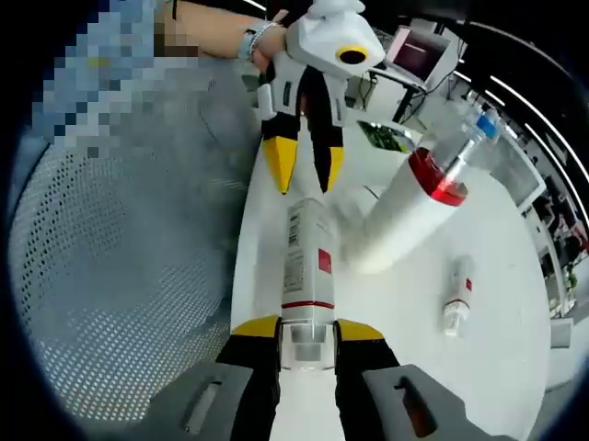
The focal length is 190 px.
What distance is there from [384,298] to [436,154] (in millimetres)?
147

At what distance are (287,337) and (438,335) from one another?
191 mm

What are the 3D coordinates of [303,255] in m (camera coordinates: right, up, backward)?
(-0.002, -0.017, -0.124)

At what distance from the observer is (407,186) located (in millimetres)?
105

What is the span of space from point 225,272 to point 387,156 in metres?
0.329

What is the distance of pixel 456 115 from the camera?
7.1 cm

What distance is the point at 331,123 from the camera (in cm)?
17.0

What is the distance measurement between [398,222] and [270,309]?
122mm

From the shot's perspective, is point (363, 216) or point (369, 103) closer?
point (363, 216)

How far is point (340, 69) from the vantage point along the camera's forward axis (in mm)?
134

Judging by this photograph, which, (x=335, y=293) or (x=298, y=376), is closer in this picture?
(x=298, y=376)

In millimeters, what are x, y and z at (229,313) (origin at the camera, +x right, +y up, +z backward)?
(-67, -74, -150)

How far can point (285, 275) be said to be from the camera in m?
0.124

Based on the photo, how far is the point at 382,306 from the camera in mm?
175

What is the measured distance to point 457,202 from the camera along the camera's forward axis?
0.300 feet

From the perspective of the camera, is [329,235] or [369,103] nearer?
[329,235]

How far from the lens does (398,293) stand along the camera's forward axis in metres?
0.186
